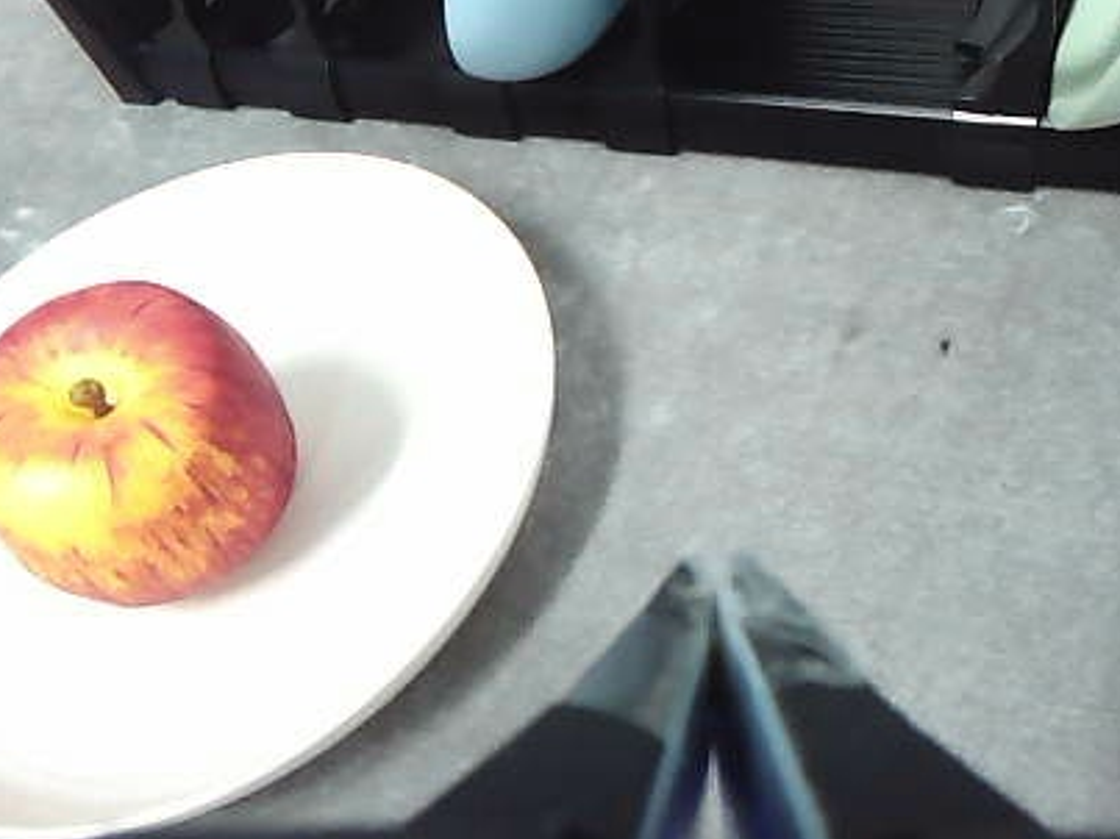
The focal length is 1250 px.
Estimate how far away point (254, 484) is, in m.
0.291
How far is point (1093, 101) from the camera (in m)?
0.278
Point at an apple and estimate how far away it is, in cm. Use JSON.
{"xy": [126, 443], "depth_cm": 27.0}
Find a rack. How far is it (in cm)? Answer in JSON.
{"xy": [807, 29], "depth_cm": 39.6}
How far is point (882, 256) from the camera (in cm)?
34.0
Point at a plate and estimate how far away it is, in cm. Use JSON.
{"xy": [404, 381], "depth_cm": 34.5}
